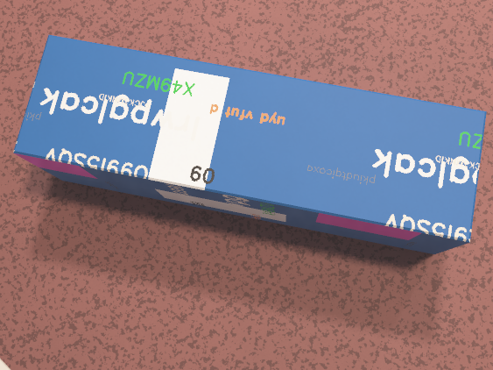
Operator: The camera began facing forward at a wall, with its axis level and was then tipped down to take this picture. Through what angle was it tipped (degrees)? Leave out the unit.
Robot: 78
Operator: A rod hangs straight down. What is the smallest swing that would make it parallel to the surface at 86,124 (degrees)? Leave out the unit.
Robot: 90
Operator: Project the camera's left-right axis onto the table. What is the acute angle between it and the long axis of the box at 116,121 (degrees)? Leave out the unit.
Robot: 12
